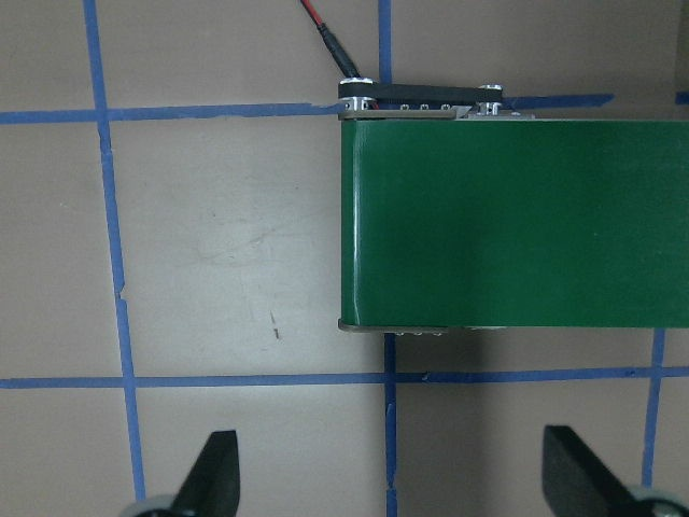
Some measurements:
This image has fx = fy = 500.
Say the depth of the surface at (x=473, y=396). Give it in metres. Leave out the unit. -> 0.46
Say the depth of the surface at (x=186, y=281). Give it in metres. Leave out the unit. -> 0.44
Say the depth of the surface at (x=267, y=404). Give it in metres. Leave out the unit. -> 0.46
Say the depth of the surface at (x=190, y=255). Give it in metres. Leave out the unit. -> 0.44
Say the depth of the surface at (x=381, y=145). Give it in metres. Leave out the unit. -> 0.35
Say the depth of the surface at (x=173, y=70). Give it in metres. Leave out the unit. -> 0.41
